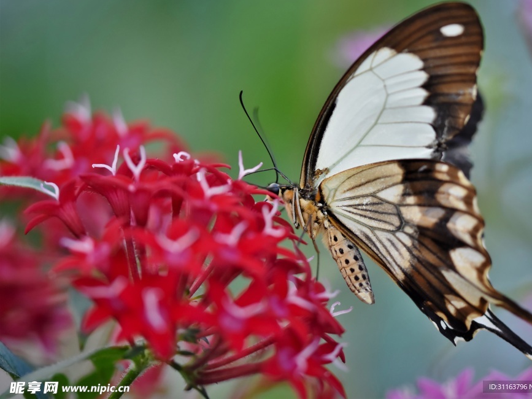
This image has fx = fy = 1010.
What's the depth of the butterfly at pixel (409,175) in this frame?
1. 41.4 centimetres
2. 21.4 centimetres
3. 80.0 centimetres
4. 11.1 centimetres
2. 21.4 centimetres
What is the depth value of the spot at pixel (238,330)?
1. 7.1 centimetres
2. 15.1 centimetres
2. 15.1 centimetres
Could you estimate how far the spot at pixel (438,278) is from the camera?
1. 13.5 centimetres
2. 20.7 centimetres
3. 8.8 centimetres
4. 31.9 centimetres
2. 20.7 centimetres
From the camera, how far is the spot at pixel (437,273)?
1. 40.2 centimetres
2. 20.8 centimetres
2. 20.8 centimetres
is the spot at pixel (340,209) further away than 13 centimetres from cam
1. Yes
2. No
1. Yes
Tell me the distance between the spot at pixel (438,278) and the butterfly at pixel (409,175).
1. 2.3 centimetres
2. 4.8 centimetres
1. 2.3 centimetres
